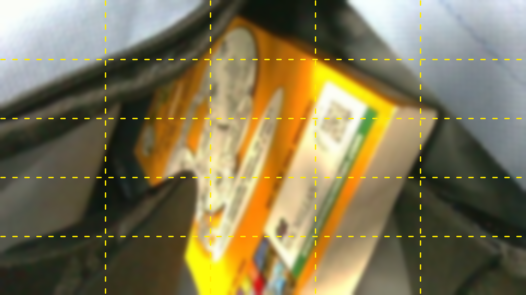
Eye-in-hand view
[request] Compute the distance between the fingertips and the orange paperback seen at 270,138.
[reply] 1.9 cm
